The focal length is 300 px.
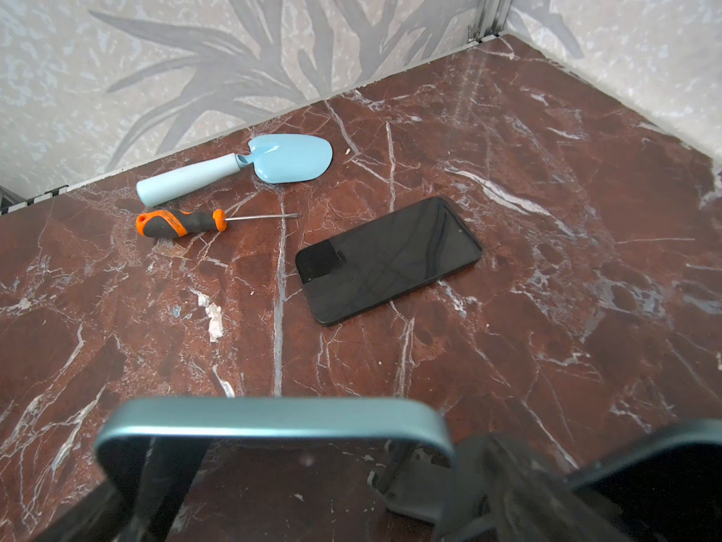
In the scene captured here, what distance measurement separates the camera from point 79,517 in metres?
0.057

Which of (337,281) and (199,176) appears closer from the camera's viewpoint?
(337,281)

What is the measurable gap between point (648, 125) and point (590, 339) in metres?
0.249

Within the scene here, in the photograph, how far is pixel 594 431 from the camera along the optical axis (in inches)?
8.09

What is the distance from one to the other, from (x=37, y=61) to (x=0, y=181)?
0.161 metres

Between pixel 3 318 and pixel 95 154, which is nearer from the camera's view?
pixel 3 318

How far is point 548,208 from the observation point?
0.962 ft

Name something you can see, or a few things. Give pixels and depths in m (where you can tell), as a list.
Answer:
- dark grey phone stand (411, 492)
- blue trowel (292, 156): 0.310 m
- orange screwdriver (178, 222): 0.260 m
- teal-framed phone (273, 411)
- black phone (388, 258): 0.258 m

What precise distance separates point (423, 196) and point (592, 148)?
0.579ft

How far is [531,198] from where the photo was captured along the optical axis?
0.300m

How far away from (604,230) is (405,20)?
37.1 cm

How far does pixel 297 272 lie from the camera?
25.9cm

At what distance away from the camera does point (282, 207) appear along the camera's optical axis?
29.5 centimetres

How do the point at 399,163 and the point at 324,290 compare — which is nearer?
the point at 324,290

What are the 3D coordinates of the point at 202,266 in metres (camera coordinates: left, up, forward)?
(0.144, 0.004, 0.260)

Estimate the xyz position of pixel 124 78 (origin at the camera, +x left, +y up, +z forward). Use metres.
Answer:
(0.281, 0.213, 0.330)

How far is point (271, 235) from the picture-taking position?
10.96 inches

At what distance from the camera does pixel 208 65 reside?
1.194 feet
